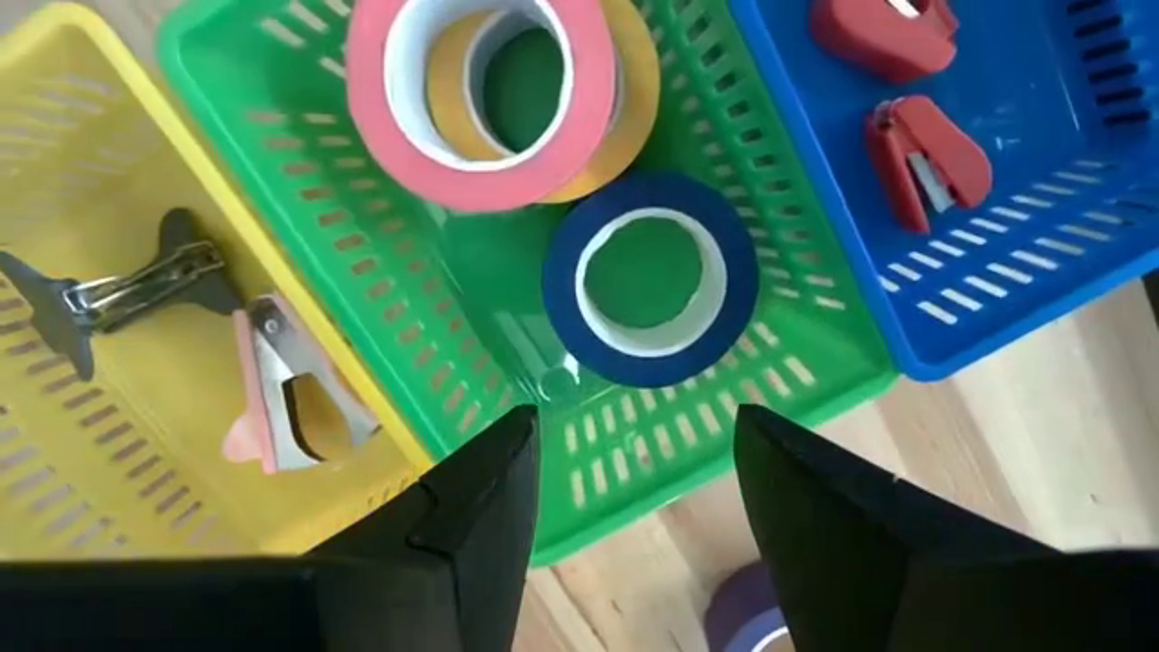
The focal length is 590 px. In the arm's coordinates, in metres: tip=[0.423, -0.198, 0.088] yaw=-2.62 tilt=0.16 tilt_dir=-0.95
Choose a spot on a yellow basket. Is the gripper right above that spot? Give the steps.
Yellow basket: at (75, 216)
Where the gripper would land: (629, 349)
Gap right in the picture ≈ -0.172 m
Gap up in the picture ≈ 0.038 m
Picture right, in the arm's axes = (cos(yaw), sin(yaw)) = (cos(-2.62), sin(-2.62)) = (-0.867, -0.498)
Picture up, in the arm's axes = (-sin(yaw), cos(yaw)) = (0.498, -0.867)
Move = gap right × picture right + gap up × picture up = -0.172 × (-0.867, -0.498) + 0.038 × (0.498, -0.867) = (0.168, 0.053) m
Goal = tip + move = (0.423, -0.198) + (0.168, 0.053) = (0.591, -0.145) m
Distance to move = √(0.168² + 0.053²) = 0.176 m
Lined up (within 0.02 m)? 0.176 ≥ 0.02, so no
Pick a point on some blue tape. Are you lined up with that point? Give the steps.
Blue tape: at (638, 281)
Where the gripper would land: (629, 349)
Gap right in the picture ≈ 0.004 m
Gap up in the picture ≈ 0.017 m
Picture right, in the arm's axes = (cos(yaw), sin(yaw)) = (cos(-2.62), sin(-2.62)) = (-0.867, -0.498)
Picture up, in the arm's axes = (-sin(yaw), cos(yaw)) = (0.498, -0.867)
Move = gap right × picture right + gap up × picture up = 0.004 × (-0.867, -0.498) + 0.017 × (0.498, -0.867) = (0.005, -0.017) m
Goal = tip + move = (0.423, -0.198) + (0.005, -0.017) = (0.428, -0.215) m
Distance to move = √(0.005² + (-0.017)²) = 0.018 m
Lined up (within 0.02 m)? 0.018 < 0.02, so yes
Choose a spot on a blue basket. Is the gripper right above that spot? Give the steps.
Blue basket: at (1015, 236)
Where the gripper would land: (629, 349)
Gap right in the picture ≈ 0.108 m
Gap up in the picture ≈ 0.033 m
Picture right, in the arm's axes = (cos(yaw), sin(yaw)) = (cos(-2.62), sin(-2.62)) = (-0.867, -0.498)
Picture up, in the arm's axes = (-sin(yaw), cos(yaw)) = (0.498, -0.867)
Move = gap right × picture right + gap up × picture up = 0.108 × (-0.867, -0.498) + 0.033 × (0.498, -0.867) = (-0.077, -0.082) m
Goal = tip + move = (0.423, -0.198) + (-0.077, -0.082) = (0.346, -0.280) m
Distance to move = √((-0.077)² + (-0.082)²) = 0.112 m
Lined up (within 0.02 m)? 0.112 ≥ 0.02, so no
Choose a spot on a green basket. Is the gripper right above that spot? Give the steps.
Green basket: at (326, 272)
Where the gripper would land: (629, 349)
Gap right in the picture ≈ -0.072 m
Gap up in the picture ≈ 0.025 m
Picture right, in the arm's axes = (cos(yaw), sin(yaw)) = (cos(-2.62), sin(-2.62)) = (-0.867, -0.498)
Picture up, in the arm's axes = (-sin(yaw), cos(yaw)) = (0.498, -0.867)
Move = gap right × picture right + gap up × picture up = -0.072 × (-0.867, -0.498) + 0.025 × (0.498, -0.867) = (0.075, 0.014) m
Goal = tip + move = (0.423, -0.198) + (0.075, 0.014) = (0.498, -0.184) m
Distance to move = √(0.075² + 0.014²) = 0.076 m
Lined up (within 0.02 m)? 0.076 ≥ 0.02, so no
